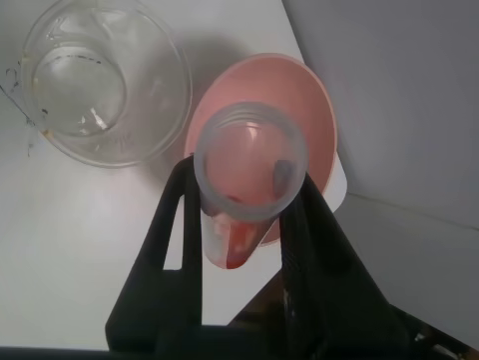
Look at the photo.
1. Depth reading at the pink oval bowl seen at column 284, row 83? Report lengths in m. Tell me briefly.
0.27 meters from the camera.
